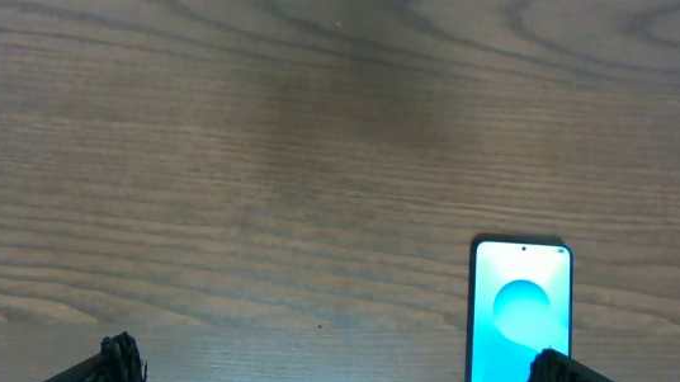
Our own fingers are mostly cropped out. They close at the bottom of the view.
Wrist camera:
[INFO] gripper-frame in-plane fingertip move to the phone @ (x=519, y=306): 13 centimetres right, 11 centimetres down.
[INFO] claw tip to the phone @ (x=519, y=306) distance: 24 centimetres.
